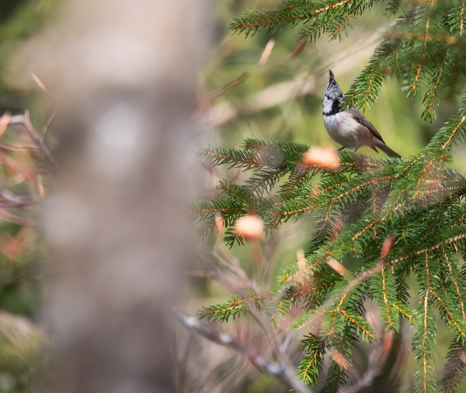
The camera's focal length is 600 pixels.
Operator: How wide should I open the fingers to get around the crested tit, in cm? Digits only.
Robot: 4.1
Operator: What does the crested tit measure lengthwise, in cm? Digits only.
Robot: 10.3
